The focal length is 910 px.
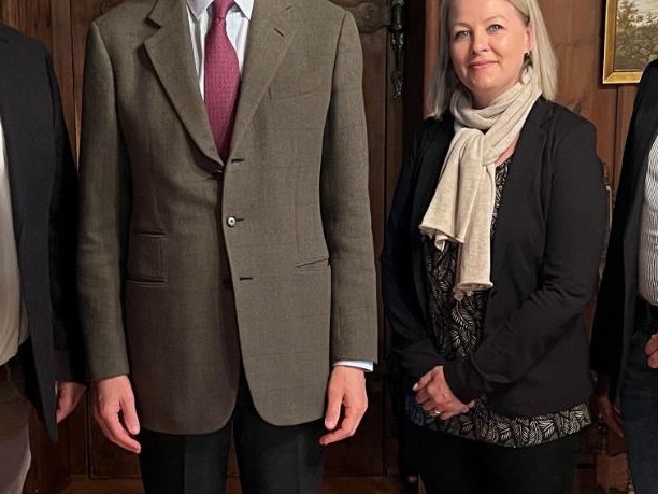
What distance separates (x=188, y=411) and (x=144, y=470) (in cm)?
18

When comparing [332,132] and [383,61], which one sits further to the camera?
[383,61]

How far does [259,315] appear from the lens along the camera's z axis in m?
1.59

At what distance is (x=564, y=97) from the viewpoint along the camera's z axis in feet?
9.89

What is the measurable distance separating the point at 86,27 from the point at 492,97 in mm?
1872

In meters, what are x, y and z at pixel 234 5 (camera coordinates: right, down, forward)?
(-0.17, -0.43, 1.57)

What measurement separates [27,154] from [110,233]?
0.67ft

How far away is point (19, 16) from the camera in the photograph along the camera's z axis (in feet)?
9.38

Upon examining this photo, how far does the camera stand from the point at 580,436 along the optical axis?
6.01 ft

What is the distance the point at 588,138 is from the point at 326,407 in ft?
2.37

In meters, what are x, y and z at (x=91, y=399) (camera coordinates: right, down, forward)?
(-0.45, 0.29, 1.72)

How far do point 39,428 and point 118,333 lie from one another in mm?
1693

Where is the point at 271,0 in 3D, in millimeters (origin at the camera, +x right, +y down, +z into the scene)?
(-102, -437, 1578)

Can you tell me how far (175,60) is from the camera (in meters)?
1.55

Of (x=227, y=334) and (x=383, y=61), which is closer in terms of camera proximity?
(x=227, y=334)

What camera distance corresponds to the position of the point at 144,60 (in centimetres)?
156

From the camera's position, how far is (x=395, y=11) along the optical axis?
3138 mm

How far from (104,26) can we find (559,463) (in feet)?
3.87

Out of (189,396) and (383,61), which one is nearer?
(189,396)

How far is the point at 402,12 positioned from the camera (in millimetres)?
3145

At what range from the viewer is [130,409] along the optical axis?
1.64m
